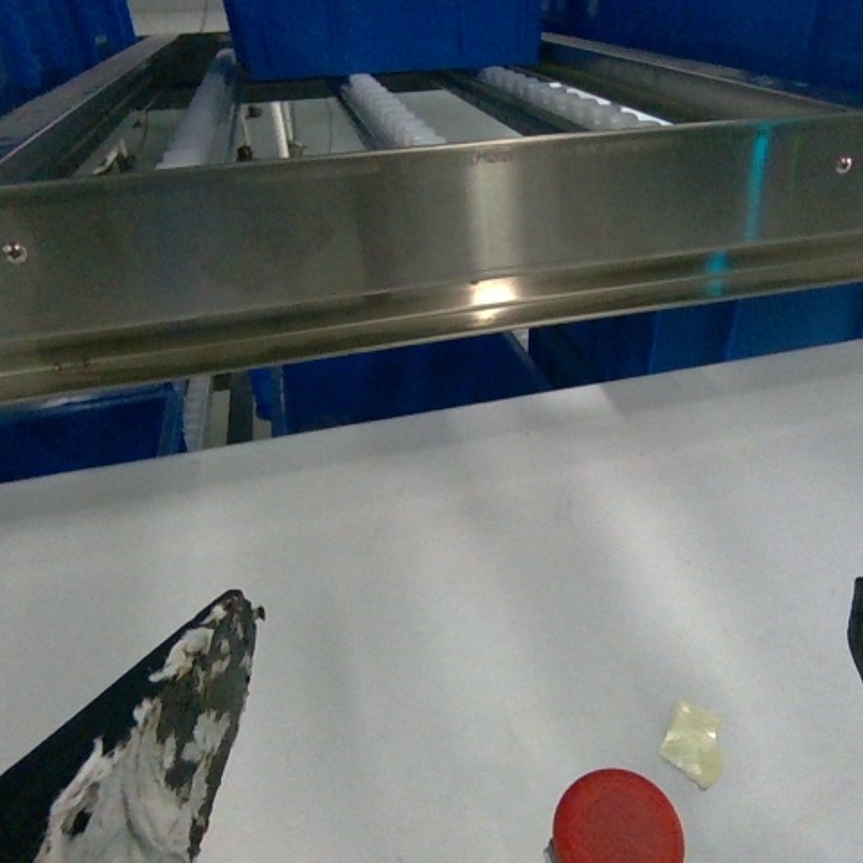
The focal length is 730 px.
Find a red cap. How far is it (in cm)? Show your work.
Position in the image: (613, 817)
Endpoints: (554, 816), (676, 816)
Size in the image = 676 - 554 = 122 px
True size ≈ 3.6 cm
Depth = focal length * true size / size in the image = 730 * 3.6 / 122 = 21.5 cm
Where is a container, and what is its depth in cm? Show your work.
Position in the image: (283, 36)
Endpoints: (234, 40), (538, 40)
Size in the image = 538 - 234 = 304 px
True size ≈ 32.1 cm
Depth = focal length * true size / size in the image = 730 * 32.1 / 304 = 77.1 cm
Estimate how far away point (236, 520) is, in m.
0.399
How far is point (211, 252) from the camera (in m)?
0.328
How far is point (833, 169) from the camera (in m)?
0.392
